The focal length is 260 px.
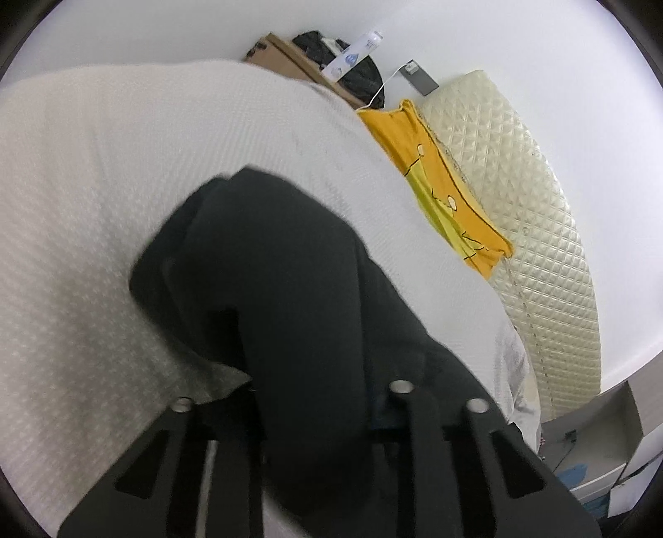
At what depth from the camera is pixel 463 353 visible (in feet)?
0.95

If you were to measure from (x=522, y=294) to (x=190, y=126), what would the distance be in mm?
1039

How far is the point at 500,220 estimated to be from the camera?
2.309ft

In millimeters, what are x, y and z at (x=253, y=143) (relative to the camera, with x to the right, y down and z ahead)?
(-71, -120, 208)

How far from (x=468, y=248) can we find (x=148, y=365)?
63.3cm

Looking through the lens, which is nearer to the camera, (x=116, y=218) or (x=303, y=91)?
(x=116, y=218)

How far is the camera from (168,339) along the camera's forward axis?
104mm

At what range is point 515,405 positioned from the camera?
0.40 metres

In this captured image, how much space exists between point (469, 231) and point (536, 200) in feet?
1.14

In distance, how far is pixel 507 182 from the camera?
0.65m

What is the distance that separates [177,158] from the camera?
0.484ft

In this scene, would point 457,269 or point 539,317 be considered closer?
point 457,269

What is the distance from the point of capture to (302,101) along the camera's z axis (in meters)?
0.32

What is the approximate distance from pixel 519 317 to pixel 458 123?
747 mm

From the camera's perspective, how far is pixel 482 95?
57.3 cm

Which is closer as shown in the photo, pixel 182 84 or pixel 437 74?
pixel 182 84

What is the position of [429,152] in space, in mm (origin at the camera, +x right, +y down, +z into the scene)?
(275, -329, 606)

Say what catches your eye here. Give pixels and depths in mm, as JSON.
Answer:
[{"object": "bottle", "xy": [352, 58], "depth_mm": 486}, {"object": "yellow pillow", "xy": [439, 182], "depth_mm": 606}]
